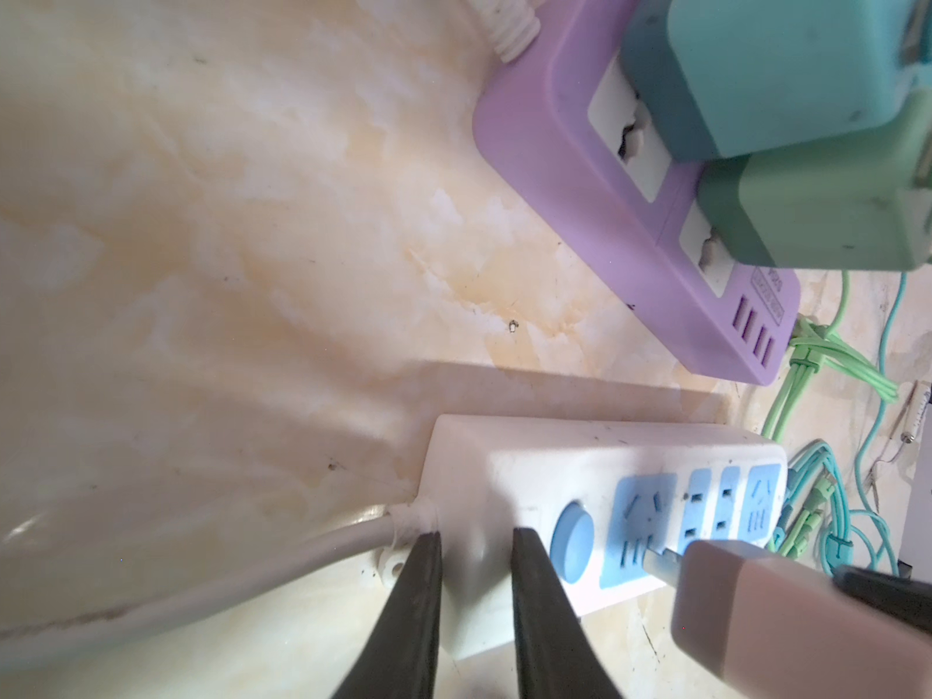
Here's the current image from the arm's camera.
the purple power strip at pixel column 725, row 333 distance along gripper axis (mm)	65
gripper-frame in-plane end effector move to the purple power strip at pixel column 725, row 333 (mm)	93 to the right and 23 up
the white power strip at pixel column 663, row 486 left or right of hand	right
